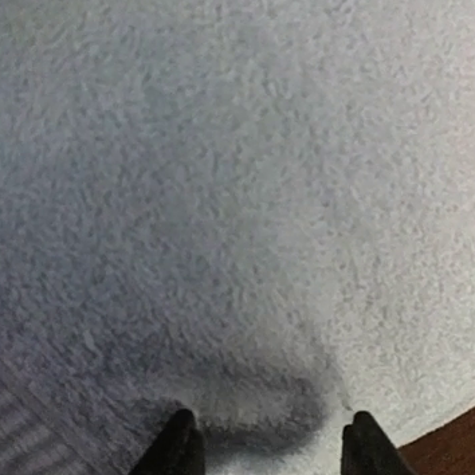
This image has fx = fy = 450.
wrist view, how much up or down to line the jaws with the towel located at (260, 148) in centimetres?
up by 6

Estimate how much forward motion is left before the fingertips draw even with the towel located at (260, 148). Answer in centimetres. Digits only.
2

